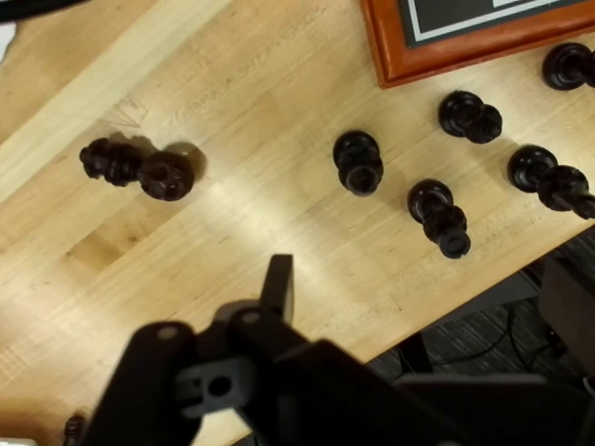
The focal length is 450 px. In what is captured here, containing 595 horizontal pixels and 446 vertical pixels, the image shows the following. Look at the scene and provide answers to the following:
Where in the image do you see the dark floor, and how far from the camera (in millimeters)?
(471, 337), 1495 millimeters

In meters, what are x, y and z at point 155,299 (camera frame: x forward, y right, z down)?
(0.356, -0.107, 0.058)

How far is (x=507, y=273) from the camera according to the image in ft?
1.051

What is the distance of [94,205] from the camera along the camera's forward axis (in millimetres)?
332

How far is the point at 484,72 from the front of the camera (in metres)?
0.275

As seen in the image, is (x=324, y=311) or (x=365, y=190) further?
(x=324, y=311)

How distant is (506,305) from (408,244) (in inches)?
50.18

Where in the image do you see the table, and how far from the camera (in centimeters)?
(248, 204), 32.2 centimeters

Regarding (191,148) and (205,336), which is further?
(191,148)

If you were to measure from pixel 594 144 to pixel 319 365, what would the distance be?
284 mm

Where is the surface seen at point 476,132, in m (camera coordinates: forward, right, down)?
(0.236, 0.096, -0.048)

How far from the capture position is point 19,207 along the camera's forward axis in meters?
0.337

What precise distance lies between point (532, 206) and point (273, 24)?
208 millimetres

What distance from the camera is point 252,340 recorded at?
4.17 inches

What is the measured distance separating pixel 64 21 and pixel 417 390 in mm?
302

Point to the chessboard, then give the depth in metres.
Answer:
[465,48], 0.259 metres

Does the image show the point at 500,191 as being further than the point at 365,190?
Yes

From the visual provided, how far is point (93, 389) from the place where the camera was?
393 mm

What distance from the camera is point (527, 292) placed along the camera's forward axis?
4.129 ft

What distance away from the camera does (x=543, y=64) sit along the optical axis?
0.881 ft
